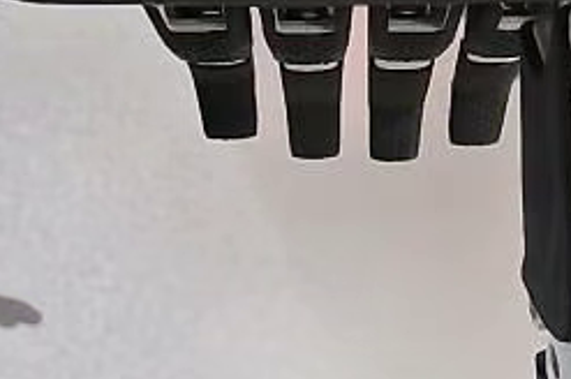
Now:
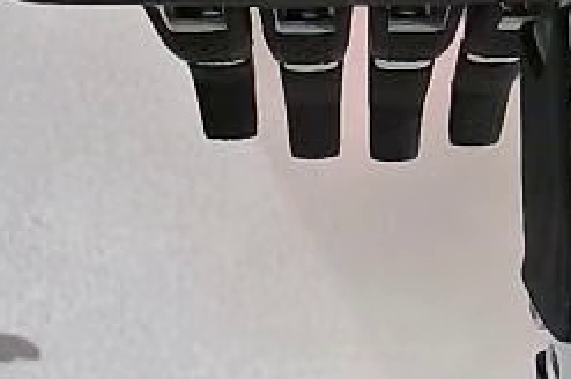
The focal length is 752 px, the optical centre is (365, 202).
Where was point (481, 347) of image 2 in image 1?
[419, 279]
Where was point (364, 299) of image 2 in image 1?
[294, 221]
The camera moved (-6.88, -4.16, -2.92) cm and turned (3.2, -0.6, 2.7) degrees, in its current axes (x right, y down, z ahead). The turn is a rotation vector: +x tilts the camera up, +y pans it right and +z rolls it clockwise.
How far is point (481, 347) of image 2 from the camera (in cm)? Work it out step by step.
In image 1: (419, 279)
Lens distortion: small
Without the rotation = (419, 279) rotated by (-3.2, 0.6, -2.7) degrees = (432, 319)
Parallax in x = 432 - 481 = -49 px
Pixels from centre = 432 - 365 = 67 px
Depth = (focal length * move right - pixels from centre * move ahead) / parallax = (752 * (-6.88) - 67 * (-2.92)) / (-49) = (-5173.76 - (-195.64)) / (-49) = -4978.12 / (-49) = 101.6 cm
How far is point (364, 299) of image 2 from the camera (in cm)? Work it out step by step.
In image 1: (294, 221)
Lens distortion: small
Without the rotation = (294, 221) rotated by (-3.2, 0.6, -2.7) degrees = (304, 266)
Parallax in x = 304 - 364 = -60 px
Pixels from centre = 304 - 365 = -61 px
Depth = (focal length * move right - pixels from centre * move ahead) / parallax = (752 * (-6.88) - (-61) * (-2.92)) / (-60) = (-5173.76 - 178.12) / (-60) = -5351.88 / (-60) = 89.2 cm
